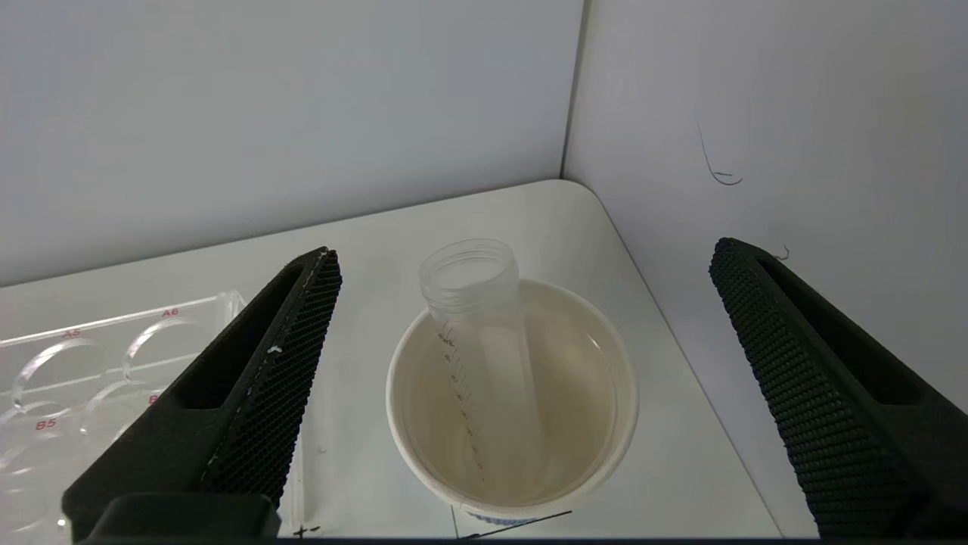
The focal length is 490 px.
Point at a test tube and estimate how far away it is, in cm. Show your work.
Position in the image: (488, 305)
Opposite edges: (450, 378), (530, 366)
Size in the image = √((530 − 450)² + (378 − 366)²) = 81 px
Actual size ≈ 2.8 cm
Depth = focal length × actual size / size in the image = 490 × 2.8 / 81 = 16.9 cm
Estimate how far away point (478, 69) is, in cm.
27.6
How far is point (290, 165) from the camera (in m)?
0.290
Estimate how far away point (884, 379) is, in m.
0.082
